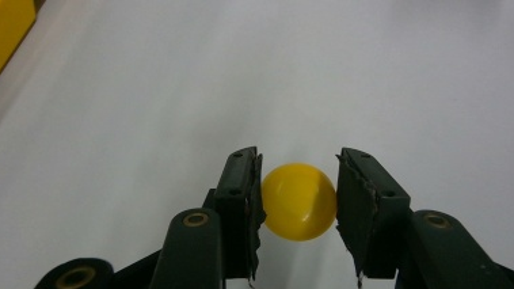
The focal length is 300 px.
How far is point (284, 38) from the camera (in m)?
0.193
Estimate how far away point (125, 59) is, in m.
0.192
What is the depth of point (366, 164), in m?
0.086
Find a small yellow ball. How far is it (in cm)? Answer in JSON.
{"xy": [299, 201], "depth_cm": 8.8}
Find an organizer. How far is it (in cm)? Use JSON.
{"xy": [4, 34], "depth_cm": 18.6}
